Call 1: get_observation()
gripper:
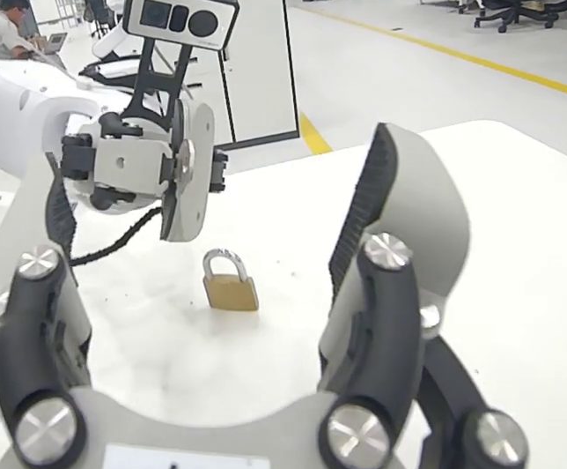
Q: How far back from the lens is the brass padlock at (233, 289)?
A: roughly 38.3 cm
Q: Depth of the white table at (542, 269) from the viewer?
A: roughly 39.0 cm
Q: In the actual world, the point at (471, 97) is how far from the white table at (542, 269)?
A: roughly 241.6 cm
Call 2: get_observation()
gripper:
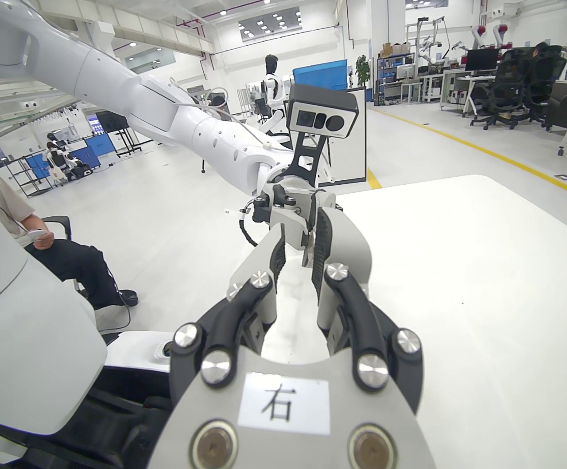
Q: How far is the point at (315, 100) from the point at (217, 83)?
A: roughly 715.9 cm
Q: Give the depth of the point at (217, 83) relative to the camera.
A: roughly 589.0 cm
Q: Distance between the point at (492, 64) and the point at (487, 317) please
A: roughly 487.9 cm
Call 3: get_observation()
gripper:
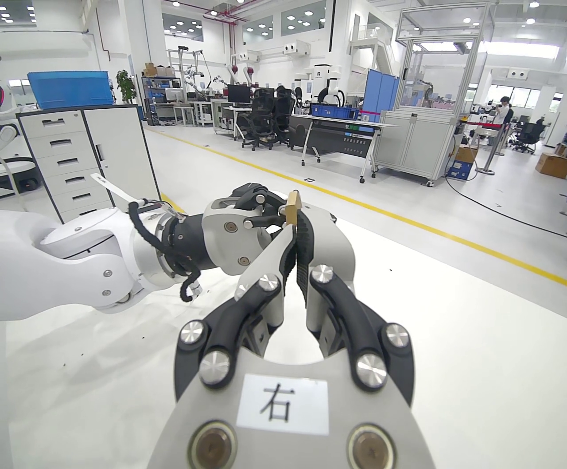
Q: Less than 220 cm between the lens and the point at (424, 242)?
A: yep
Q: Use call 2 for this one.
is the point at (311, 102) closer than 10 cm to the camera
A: nope
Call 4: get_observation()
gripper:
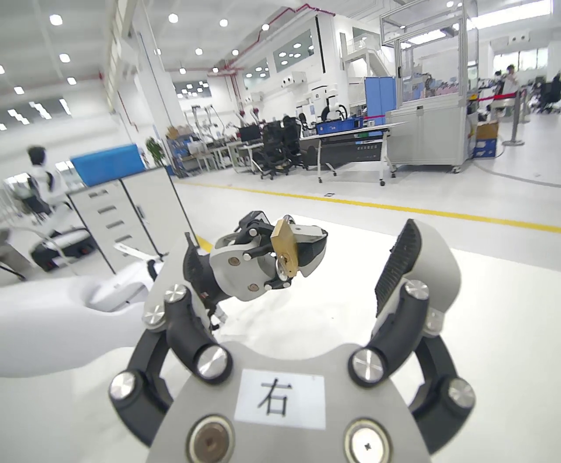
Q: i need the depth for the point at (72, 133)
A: roughly 464.3 cm
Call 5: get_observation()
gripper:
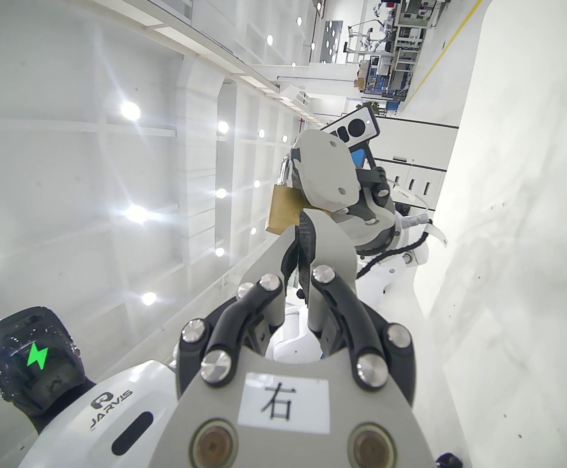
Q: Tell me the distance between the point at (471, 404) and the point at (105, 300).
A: roughly 410.7 cm
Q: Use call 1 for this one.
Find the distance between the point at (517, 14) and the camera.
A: roughly 368.2 cm
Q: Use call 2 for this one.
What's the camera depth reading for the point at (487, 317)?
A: roughly 23.3 cm
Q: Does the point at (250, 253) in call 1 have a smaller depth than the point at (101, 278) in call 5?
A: yep
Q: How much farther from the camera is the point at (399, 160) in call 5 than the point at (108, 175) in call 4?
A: 25.4 cm
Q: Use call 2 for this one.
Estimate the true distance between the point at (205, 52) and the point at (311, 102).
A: roughly 747.2 cm
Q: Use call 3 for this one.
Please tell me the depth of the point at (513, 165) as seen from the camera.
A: roughly 359.4 cm
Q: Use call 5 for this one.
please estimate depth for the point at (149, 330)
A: roughly 372.3 cm
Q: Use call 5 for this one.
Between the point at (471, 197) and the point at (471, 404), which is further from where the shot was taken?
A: the point at (471, 197)
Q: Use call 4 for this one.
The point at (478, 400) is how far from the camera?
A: roughly 18.2 cm
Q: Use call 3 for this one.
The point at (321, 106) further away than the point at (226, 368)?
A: yep
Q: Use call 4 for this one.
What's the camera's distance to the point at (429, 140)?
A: roughly 248.9 cm
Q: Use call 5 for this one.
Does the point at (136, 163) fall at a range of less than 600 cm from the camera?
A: yep
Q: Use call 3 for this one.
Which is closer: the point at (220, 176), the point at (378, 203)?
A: the point at (378, 203)
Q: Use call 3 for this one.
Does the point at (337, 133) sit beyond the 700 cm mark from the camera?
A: nope
